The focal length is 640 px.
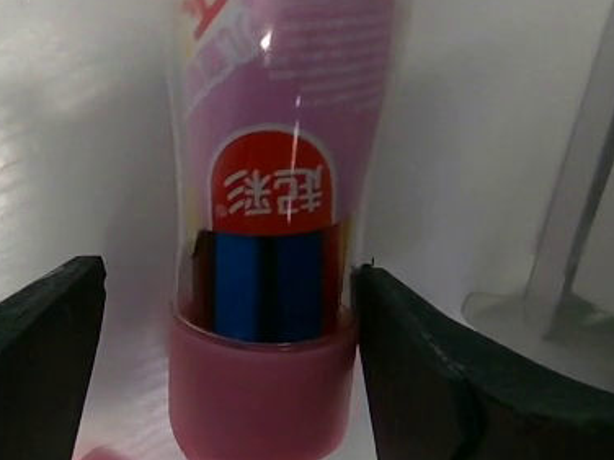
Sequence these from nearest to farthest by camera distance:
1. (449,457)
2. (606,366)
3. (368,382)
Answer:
(449,457), (368,382), (606,366)

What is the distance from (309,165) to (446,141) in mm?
60

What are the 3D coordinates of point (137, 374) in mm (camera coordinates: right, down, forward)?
(-44, 37, 164)

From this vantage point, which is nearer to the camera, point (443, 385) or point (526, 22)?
point (443, 385)

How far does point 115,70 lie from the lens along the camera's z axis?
14.5cm

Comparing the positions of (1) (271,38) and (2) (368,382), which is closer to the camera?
(1) (271,38)

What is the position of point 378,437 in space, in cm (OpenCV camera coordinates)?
(1.3, 4.0, 12.6)

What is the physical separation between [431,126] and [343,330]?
0.061 meters

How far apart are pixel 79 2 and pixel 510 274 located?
0.434 feet

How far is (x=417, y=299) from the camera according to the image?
120 millimetres

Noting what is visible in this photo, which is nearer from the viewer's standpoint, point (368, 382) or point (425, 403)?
point (425, 403)

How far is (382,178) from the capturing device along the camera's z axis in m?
0.167

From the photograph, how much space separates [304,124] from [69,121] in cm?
6.1

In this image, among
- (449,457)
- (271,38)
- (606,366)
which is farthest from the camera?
(606,366)

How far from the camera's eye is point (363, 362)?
142 millimetres

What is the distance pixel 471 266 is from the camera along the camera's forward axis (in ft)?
0.590

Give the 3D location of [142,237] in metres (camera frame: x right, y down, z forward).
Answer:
(-0.041, 0.002, 0.156)

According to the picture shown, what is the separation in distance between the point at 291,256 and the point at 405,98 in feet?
0.199

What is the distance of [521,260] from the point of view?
0.183m

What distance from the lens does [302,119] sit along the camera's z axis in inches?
4.66

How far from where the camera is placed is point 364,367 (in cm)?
13.9

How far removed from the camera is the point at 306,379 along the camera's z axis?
0.132 metres

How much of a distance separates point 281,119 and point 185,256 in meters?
0.037
